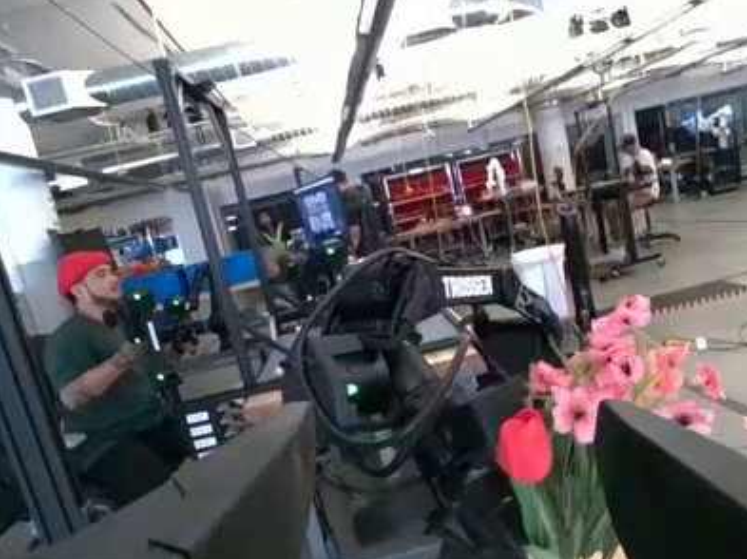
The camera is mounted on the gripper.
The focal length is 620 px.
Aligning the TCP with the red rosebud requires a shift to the right.
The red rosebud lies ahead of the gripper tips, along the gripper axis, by 278 mm.
